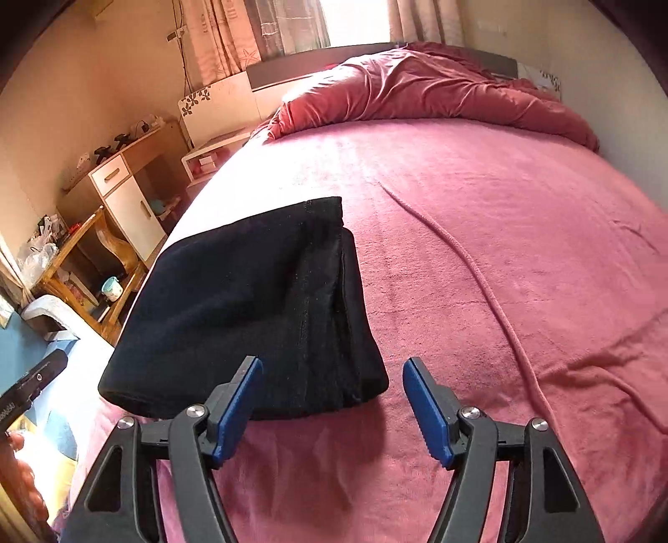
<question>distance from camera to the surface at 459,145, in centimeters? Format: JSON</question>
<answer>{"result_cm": 52.8}</answer>
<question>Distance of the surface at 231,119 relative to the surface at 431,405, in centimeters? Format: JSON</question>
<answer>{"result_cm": 187.6}</answer>
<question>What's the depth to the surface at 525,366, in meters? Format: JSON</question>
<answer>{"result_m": 0.172}</answer>
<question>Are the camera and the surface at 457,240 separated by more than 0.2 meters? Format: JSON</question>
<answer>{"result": true}</answer>
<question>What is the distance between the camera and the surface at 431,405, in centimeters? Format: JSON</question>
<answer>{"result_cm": 8.0}</answer>
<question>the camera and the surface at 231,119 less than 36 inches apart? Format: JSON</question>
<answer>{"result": false}</answer>
